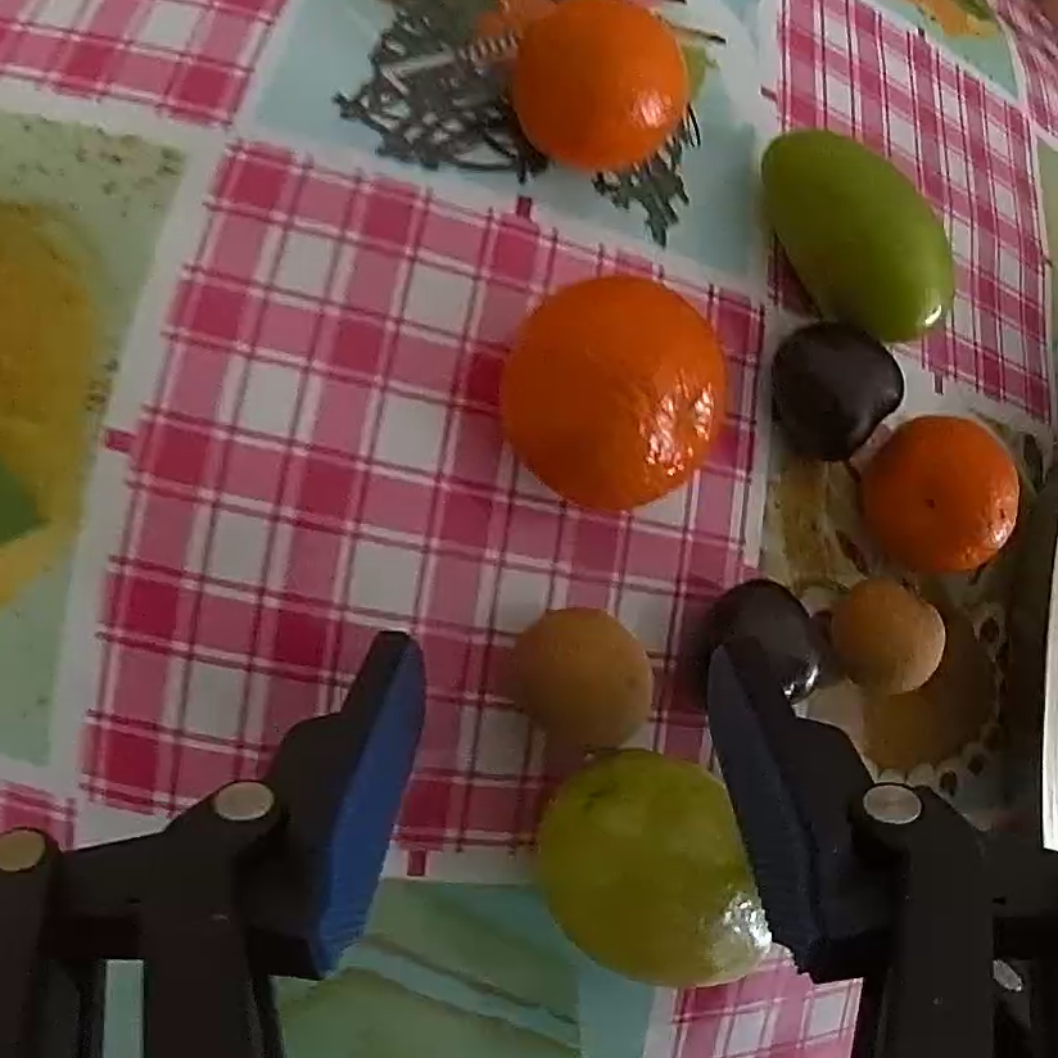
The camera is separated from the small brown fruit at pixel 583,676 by 13cm.
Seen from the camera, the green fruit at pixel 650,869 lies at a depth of 11cm.
